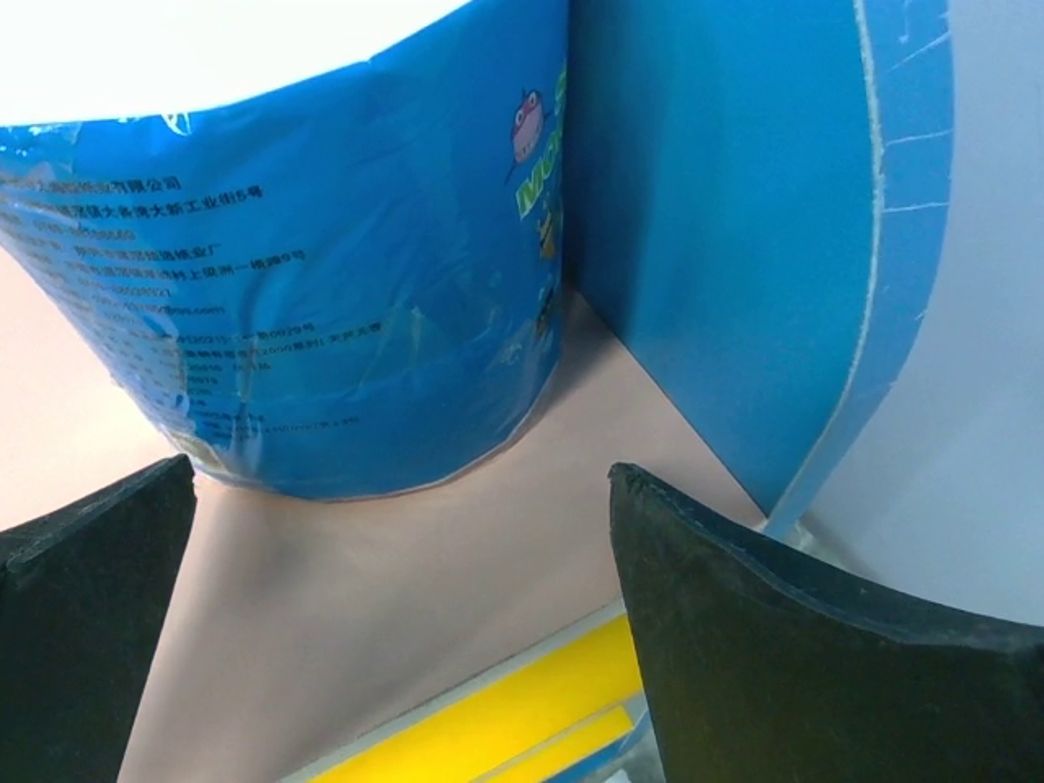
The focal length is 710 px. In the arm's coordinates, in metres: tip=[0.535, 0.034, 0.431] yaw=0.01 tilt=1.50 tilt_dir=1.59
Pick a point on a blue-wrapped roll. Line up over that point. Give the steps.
Blue-wrapped roll: pixel (258, 245)
Spot straight below the gripper: (395, 477)
Error right in the picture ≈ -0.004 m
Error up in the picture ≈ -0.002 m
Picture right, in the arm's axes = (cos(yaw), sin(yaw)) = (cos(0.01), sin(0.01)) = (1.000, 0.010)
Picture up, in the arm's axes = (-sin(yaw), cos(yaw)) = (-0.010, 1.000)
Move = error right * picture right + error up * picture up = -0.004 * (1.000, 0.010) + (-0.002) * (-0.010, 1.000) = (-0.004, -0.002) m
New position = tip + move = (0.535, 0.034) + (-0.004, -0.002) = (0.531, 0.032) m
Length of the move = sqrt((-0.004)^2 + (-0.002)^2) = 0.004 m
Lined up to begin with (within 0.02 m)? 0.004 < 0.02, so yes
